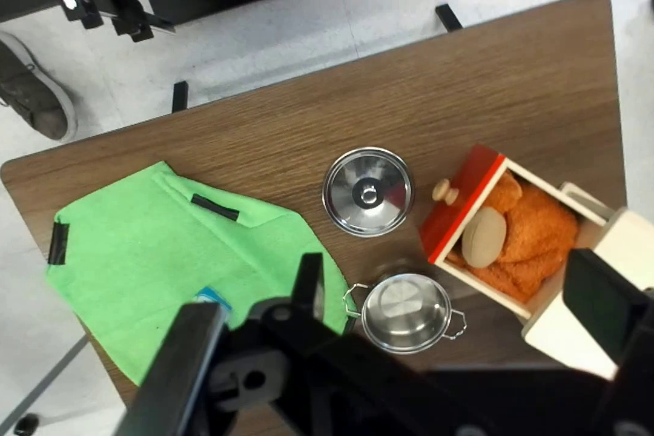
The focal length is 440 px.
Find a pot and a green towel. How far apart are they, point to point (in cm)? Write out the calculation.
Pot: at (406, 311), depth ≈ 51.6 cm
Green towel: at (135, 254), depth ≈ 47.0 cm
Difference across the image ≈ 29.7 cm
Depth difference = 51.6 - 47.0 = 4.6 cm
Total distance = sqrt(difference across the image^2 + depth difference^2) = sqrt(29.7^2 + 4.6^2) = 30.1 cm
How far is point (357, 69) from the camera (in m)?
0.434
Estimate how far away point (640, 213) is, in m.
1.345
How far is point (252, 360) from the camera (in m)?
0.112
